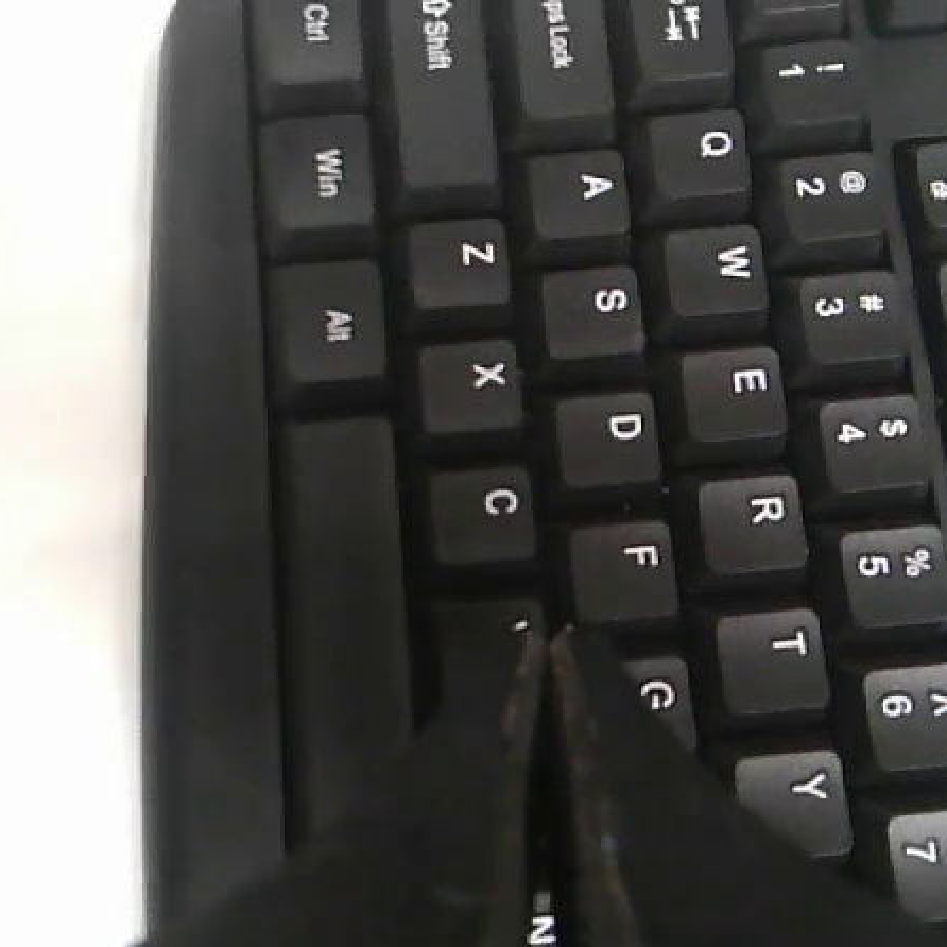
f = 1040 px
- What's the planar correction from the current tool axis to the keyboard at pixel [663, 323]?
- 1.9 cm right, then 4.0 cm up
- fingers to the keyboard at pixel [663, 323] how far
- Around 6.7 cm
